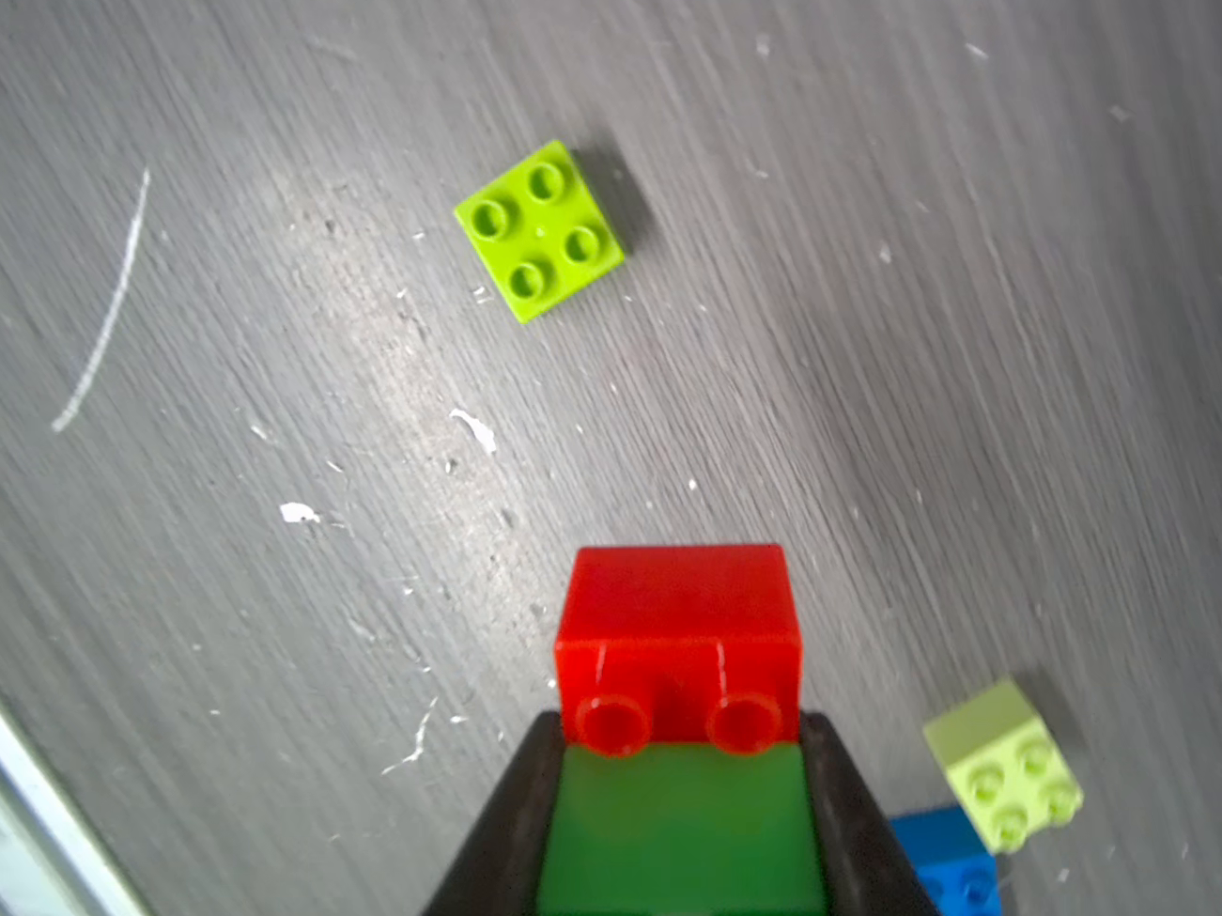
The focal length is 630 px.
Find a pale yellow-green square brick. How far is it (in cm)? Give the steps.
Position in the image: (990, 740)
Edge pixels: (956, 794), (1053, 741)
Size in pixels = sqrt((1053 - 956)^2 + (794 - 741)^2) = 111 px
Real size ≈ 3.2 cm
Distance from the camera = focal length * real size / size in pixels = 630 * 3.2 / 111 = 18.2 cm
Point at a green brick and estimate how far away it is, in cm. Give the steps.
Position in the image: (546, 243)
Edge pixels: (485, 263), (593, 199)
Size in pixels = sqrt((593 - 485)^2 + (263 - 199)^2) = 126 px
Real size ≈ 3.1 cm
Distance from the camera = focal length * real size / size in pixels = 630 * 3.1 / 126 = 15.5 cm
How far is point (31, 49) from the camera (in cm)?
16.7
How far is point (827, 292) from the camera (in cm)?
17.8
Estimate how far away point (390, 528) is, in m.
0.192
